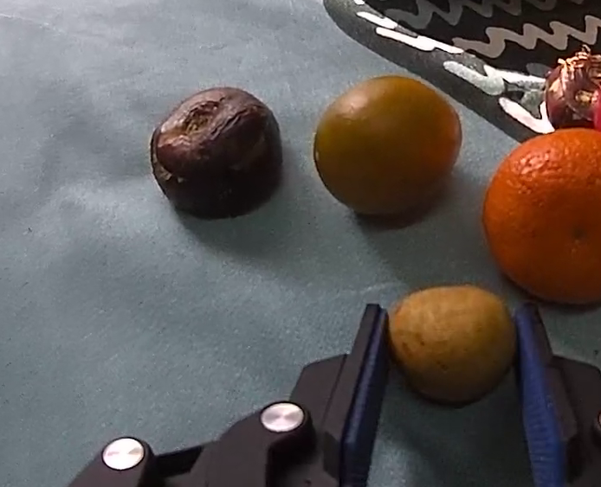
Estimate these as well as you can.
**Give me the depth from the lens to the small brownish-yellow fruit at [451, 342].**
10.5 cm

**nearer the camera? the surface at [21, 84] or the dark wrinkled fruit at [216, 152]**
the dark wrinkled fruit at [216, 152]

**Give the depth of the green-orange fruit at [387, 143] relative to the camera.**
13.3 cm

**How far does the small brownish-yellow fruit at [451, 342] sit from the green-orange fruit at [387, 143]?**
5.4 cm

